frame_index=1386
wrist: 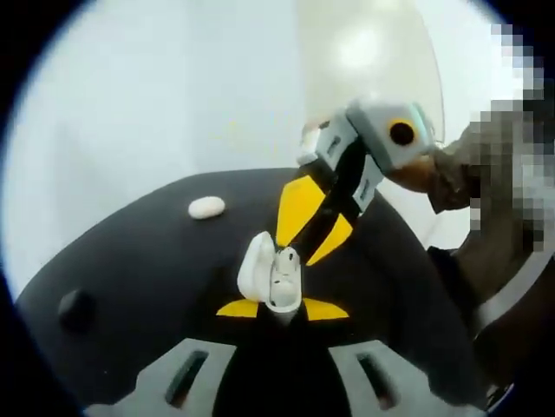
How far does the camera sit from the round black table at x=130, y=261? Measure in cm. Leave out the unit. 17.6
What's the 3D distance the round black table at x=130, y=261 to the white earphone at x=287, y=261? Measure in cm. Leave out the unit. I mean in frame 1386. 22.1
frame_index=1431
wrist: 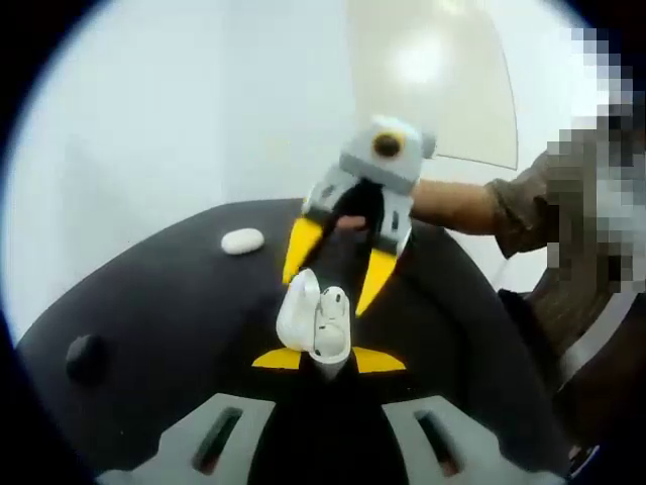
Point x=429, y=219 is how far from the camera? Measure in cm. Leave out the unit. 29.1
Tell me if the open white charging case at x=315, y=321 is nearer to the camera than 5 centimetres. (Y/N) N
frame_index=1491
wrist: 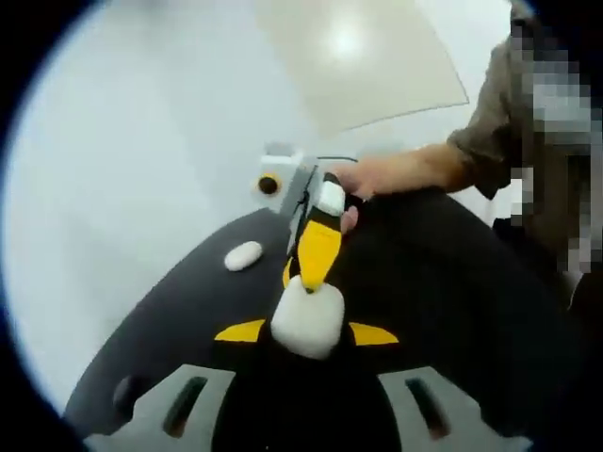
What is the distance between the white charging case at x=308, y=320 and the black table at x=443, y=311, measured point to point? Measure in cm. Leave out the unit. 8.8
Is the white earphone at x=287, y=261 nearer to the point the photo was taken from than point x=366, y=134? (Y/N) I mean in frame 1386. Y
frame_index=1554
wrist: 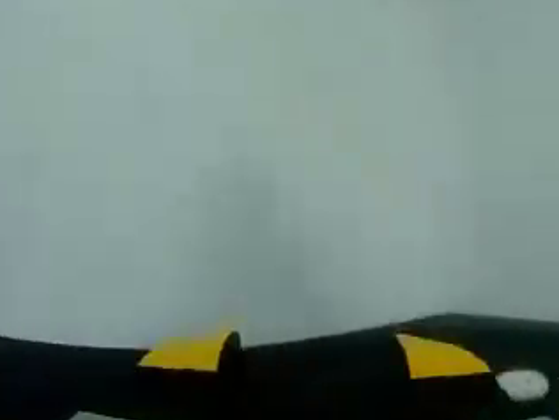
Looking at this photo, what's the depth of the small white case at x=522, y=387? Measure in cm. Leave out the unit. 29.4
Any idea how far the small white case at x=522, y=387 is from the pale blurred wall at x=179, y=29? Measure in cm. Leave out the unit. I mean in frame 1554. 66.1
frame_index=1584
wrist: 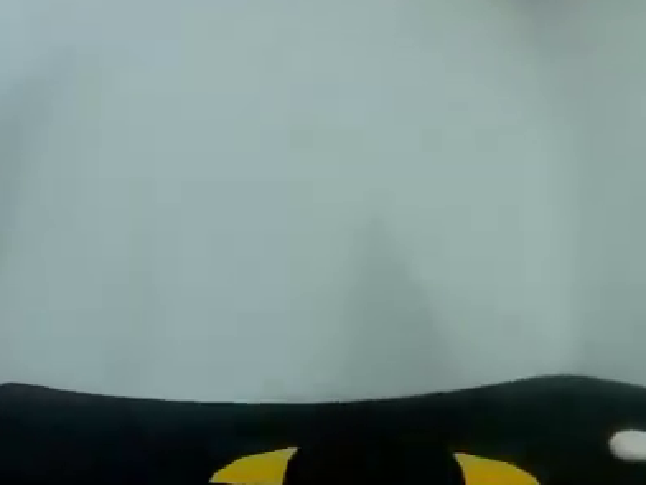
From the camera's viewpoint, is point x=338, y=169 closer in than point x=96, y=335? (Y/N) N
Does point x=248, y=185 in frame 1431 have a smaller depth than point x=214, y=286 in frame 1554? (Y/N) N
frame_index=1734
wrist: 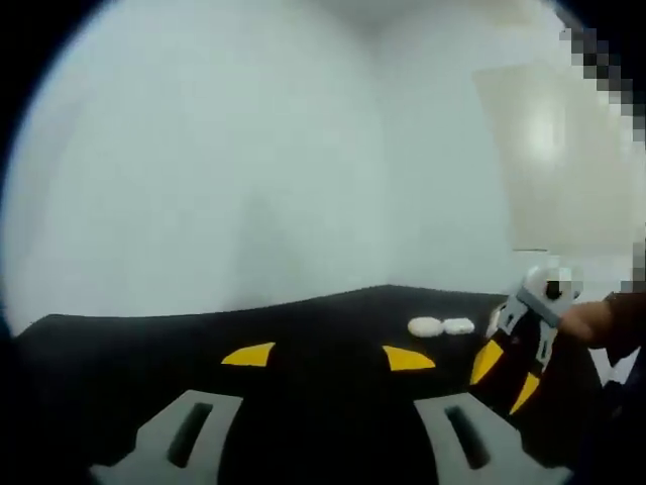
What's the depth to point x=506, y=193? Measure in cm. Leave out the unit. 50.6
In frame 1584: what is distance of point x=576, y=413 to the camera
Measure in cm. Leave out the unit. 37.5
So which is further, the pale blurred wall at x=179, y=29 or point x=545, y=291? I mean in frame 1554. point x=545, y=291
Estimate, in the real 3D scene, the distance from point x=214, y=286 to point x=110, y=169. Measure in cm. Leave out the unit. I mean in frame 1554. 22.6
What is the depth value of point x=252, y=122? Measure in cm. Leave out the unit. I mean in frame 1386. 61.5
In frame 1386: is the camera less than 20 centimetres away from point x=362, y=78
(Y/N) N
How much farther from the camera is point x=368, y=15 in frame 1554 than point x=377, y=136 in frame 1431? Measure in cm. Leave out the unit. 55.5
